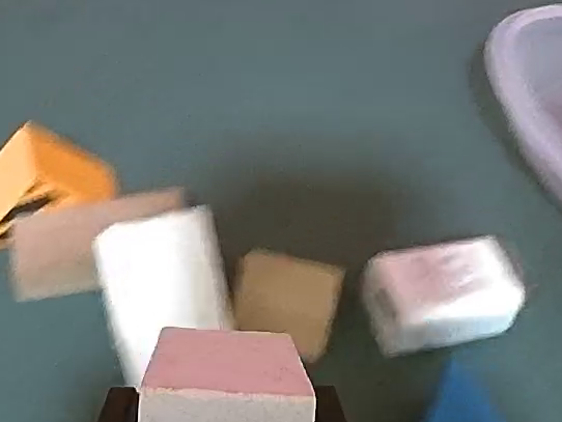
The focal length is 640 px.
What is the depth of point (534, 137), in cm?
22.3
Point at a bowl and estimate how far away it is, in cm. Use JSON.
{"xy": [535, 49], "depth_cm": 29.8}
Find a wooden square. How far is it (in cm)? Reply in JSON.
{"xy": [285, 302], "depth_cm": 18.9}
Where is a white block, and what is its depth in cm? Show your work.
Pixel: (167, 290)
Edge pixels: (105, 309), (226, 282)
Span in pixels = √((226 - 105)² + (309 - 282)²) = 124 px
Actual span ≈ 3.4 cm
Distance = focal length × actual span / span in pixels = 640 × 3.4 / 124 = 17.5 cm
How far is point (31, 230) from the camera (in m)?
0.202
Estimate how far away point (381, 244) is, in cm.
22.6
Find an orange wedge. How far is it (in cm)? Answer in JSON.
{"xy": [32, 192], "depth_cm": 20.3}
